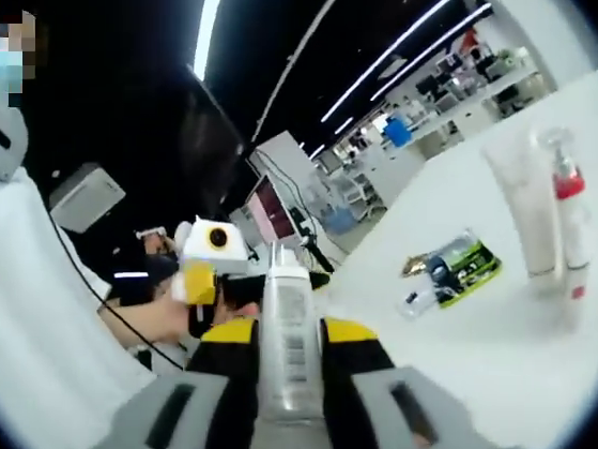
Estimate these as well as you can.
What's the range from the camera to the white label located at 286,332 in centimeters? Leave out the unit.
9

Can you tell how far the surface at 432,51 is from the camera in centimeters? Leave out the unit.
333

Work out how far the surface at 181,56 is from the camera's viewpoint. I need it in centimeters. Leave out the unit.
144

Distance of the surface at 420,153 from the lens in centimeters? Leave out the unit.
251

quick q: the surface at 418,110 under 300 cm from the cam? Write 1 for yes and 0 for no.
0

